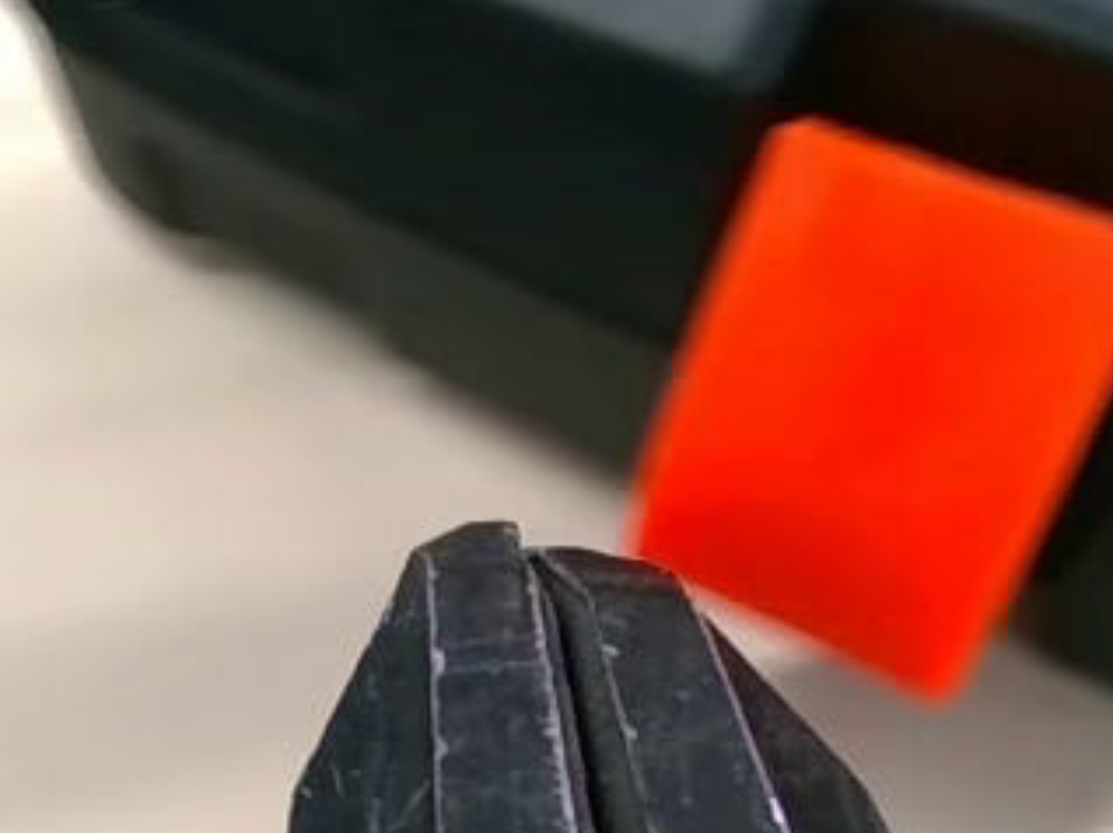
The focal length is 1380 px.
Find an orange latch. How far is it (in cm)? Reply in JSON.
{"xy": [904, 393], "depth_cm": 10.6}
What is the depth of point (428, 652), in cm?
7.6
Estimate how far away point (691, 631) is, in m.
0.084
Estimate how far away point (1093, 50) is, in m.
0.102
